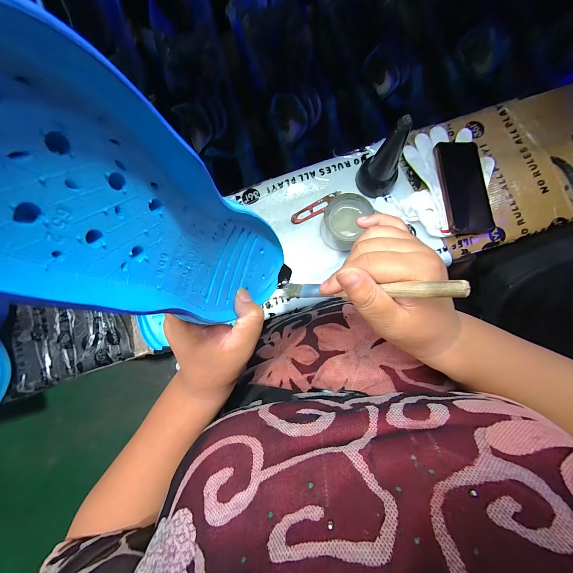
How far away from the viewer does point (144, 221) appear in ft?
0.35

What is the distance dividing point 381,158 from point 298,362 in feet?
1.08

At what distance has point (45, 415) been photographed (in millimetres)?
1166

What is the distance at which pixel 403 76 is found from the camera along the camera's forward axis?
0.50 metres

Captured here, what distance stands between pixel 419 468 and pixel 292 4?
34.84 inches

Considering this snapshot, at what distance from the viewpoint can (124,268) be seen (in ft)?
0.34

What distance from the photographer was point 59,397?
3.772 ft

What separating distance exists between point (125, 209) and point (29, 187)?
30mm

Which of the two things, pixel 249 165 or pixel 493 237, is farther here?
pixel 249 165

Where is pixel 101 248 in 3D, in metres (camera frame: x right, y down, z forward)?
(-0.070, -0.015, 0.095)

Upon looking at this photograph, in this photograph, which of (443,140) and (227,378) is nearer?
(227,378)

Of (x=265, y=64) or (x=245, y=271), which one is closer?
(x=245, y=271)

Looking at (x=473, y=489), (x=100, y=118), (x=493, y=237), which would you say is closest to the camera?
(x=100, y=118)

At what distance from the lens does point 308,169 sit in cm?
46.3

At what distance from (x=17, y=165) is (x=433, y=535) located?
21.8 centimetres

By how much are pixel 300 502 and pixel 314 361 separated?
0.13 metres

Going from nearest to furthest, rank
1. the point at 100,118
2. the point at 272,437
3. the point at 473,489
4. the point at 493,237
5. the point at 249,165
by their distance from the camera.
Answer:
the point at 100,118
the point at 473,489
the point at 272,437
the point at 493,237
the point at 249,165

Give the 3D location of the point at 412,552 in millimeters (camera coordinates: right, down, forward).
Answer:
(60, 127, 118)

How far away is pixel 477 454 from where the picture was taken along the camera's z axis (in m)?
0.14

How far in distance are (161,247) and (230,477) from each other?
0.474 feet

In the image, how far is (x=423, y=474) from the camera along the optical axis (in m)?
0.14

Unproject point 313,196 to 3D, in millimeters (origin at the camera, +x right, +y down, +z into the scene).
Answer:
(50, -168, 459)

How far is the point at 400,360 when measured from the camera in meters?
0.24
